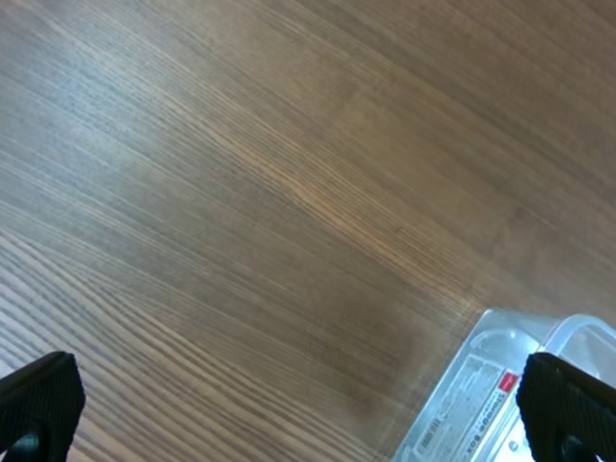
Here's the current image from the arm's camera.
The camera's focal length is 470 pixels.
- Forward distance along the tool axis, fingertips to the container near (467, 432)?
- roughly 0.11 m
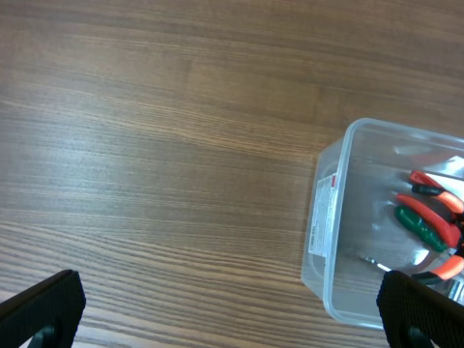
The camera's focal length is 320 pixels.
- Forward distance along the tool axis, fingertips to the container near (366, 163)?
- roughly 0.28 m
